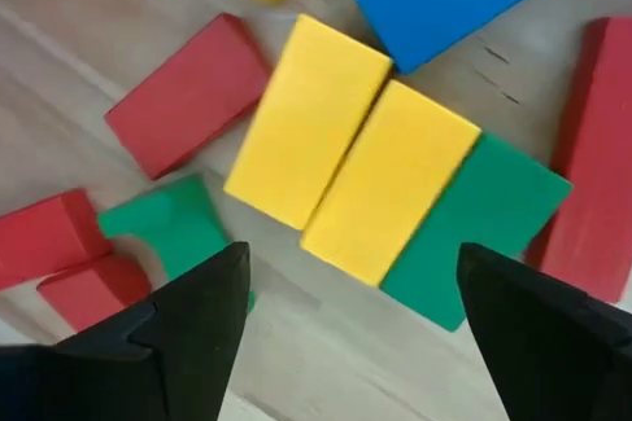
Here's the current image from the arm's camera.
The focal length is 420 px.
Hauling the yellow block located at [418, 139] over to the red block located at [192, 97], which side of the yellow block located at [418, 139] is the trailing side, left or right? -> right
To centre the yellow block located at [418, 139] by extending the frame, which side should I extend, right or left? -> right
